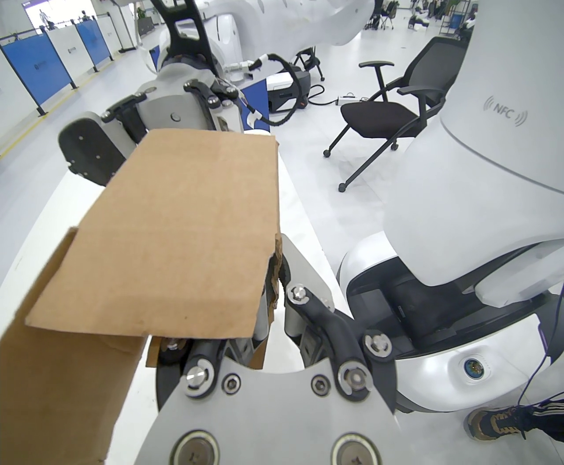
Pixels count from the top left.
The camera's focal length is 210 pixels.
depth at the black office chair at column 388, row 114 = 50.1 inches
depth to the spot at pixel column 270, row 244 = 3.0 inches
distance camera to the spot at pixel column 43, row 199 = 66.3 inches
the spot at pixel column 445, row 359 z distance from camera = 19.7 inches
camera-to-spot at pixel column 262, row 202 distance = 3.5 inches
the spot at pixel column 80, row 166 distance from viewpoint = 6.4 inches
